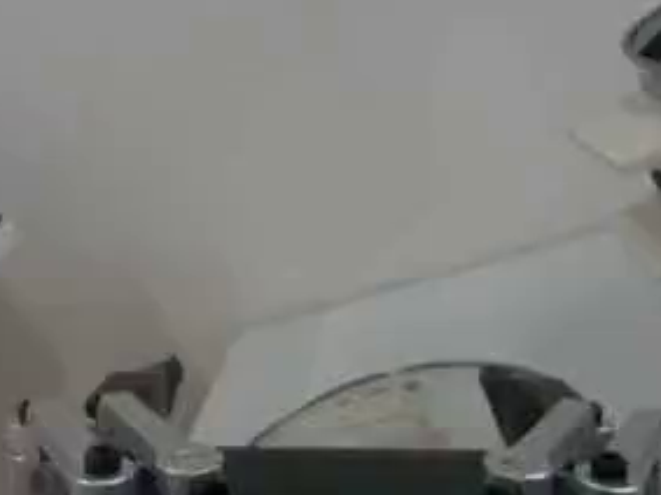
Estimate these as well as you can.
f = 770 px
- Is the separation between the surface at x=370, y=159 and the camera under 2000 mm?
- Yes
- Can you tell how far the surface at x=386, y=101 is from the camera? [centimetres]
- Around 72.3 cm
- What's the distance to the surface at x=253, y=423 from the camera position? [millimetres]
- Around 649 mm
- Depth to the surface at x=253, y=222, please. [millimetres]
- Around 790 mm
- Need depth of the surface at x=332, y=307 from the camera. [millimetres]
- Around 801 mm
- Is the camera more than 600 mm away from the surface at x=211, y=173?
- Yes
